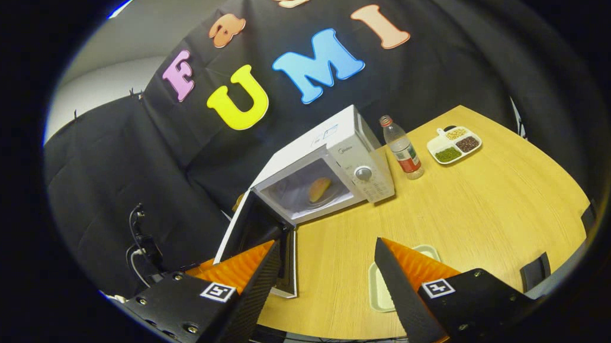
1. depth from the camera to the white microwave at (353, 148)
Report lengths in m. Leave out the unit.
0.426
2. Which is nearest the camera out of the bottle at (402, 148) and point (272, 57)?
bottle at (402, 148)
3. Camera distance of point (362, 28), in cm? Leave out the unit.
57.7
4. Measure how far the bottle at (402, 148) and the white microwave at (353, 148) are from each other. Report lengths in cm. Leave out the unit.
13.6
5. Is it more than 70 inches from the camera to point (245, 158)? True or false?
false
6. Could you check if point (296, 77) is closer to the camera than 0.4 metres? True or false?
false
